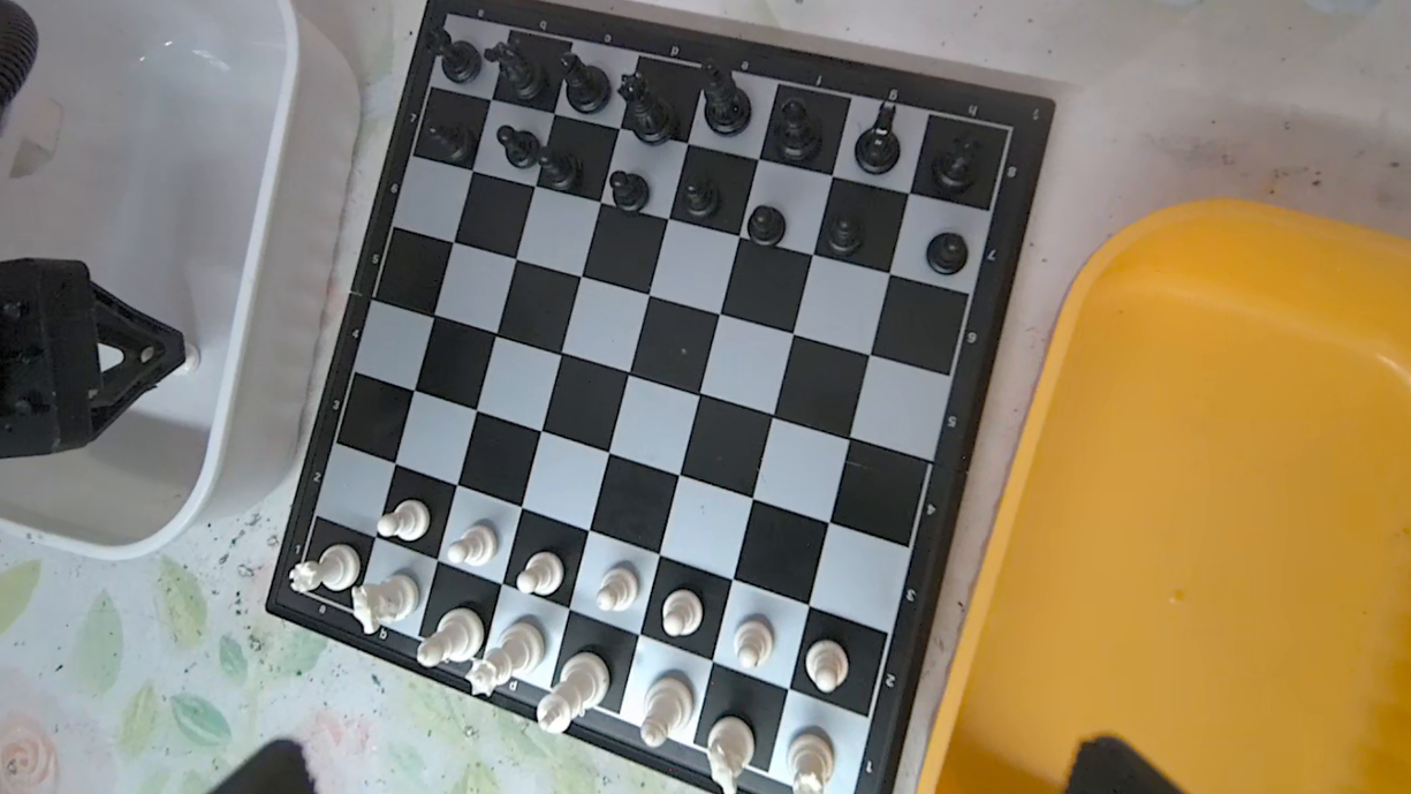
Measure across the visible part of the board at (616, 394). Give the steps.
Actual span ~ 27.8 cm
Endpoints: (342, 329), (963, 477)
Span in pixels = sqrt((963 - 342)**2 + (477 - 329)**2) = 638 px
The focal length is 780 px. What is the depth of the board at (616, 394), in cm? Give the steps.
Distance = focal length * actual span / span in pixels = 780 * 27.8 / 638 = 34.0 cm
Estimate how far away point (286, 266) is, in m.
0.335
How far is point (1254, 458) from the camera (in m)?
0.294
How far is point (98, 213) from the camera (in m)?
0.404
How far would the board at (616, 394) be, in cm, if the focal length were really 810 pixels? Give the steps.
Distance = focal length * actual span / span in pixels = 810 * 27.8 / 638 = 35.3 cm
